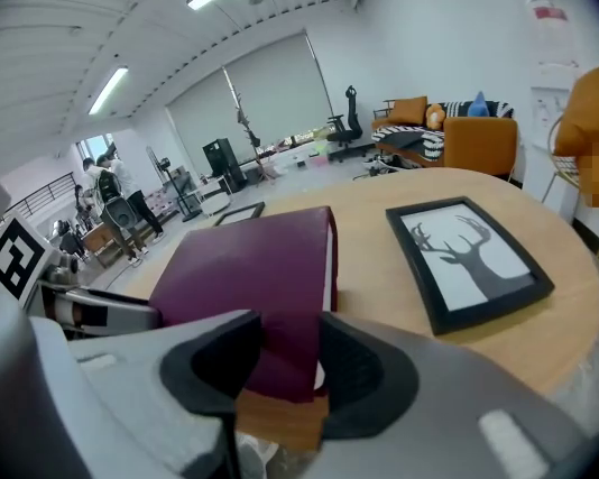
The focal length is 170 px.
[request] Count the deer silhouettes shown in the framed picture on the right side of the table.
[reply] One
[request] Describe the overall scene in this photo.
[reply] A gripper is in front of a maroon book at a light wooden table, with a black-framed deer picture lying to the right. Behind it is a bright white room with an orange sofa, an office chair, large pale window blinds and people standing on the left.
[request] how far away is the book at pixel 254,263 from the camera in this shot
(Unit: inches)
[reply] 5.1 in
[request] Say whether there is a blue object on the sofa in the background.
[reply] Yes, there is.
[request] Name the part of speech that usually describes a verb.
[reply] Adverb
